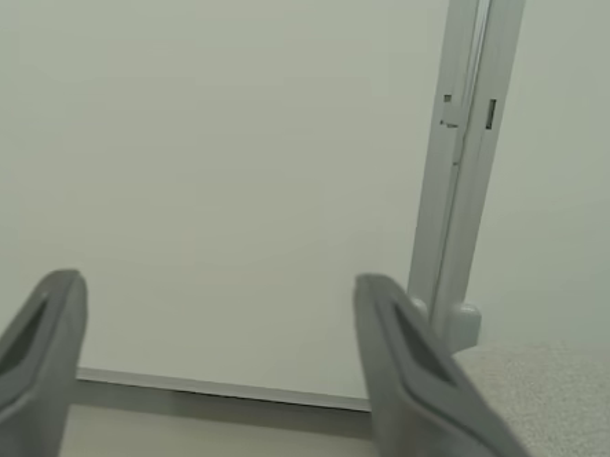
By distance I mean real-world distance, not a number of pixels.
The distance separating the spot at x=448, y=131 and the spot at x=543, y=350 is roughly 34.1 centimeters.
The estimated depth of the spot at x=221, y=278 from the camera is 90.5 centimeters.
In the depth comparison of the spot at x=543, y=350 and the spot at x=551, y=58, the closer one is the spot at x=543, y=350.
